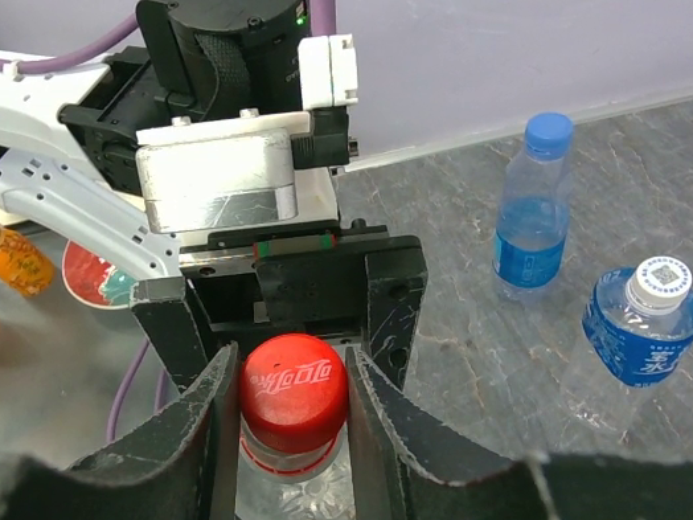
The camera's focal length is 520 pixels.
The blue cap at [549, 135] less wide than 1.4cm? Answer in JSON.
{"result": false}
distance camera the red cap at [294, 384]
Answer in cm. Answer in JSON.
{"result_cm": 13}
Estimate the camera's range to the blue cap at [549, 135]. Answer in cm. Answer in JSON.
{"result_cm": 37}
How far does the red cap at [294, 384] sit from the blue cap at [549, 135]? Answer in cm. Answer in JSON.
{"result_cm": 33}
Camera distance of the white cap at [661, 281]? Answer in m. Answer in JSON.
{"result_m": 0.31}
